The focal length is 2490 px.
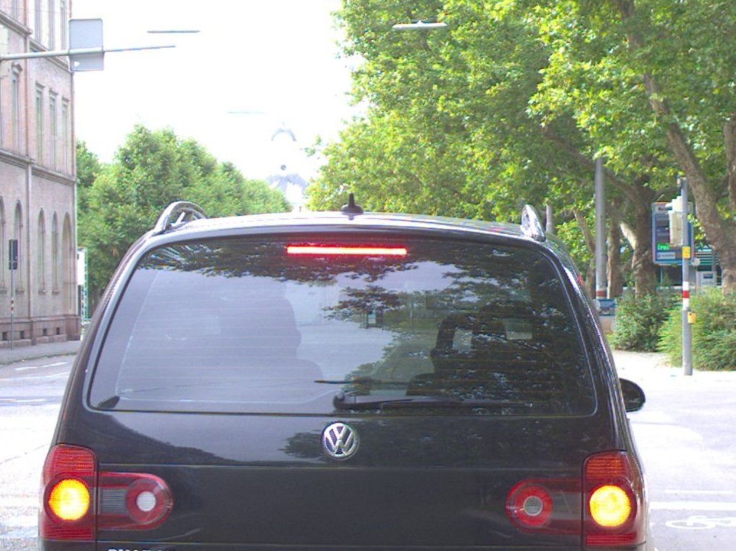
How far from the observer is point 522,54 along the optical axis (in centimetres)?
6060

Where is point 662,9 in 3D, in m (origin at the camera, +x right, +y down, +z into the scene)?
(5.79, -5.21, 49.07)

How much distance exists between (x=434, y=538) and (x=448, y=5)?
195 ft

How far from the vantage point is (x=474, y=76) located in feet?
206

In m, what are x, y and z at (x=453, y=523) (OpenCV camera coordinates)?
(0.22, 0.64, 6.45)

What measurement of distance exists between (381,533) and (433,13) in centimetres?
6029

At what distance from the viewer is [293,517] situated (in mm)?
6495

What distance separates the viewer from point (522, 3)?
51250 mm

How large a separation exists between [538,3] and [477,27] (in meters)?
14.3

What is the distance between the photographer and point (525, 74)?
63.3 m

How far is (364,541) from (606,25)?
38.8m

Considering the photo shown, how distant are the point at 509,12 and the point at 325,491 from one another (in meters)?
53.3

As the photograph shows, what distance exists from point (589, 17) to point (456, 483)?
38.5 meters

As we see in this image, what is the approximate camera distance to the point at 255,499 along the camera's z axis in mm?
6528

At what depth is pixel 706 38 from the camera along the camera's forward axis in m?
43.2

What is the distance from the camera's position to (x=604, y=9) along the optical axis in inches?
1764

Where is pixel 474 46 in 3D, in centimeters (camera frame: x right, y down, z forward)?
(267, -571, 6249)

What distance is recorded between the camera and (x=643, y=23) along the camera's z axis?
4741 cm
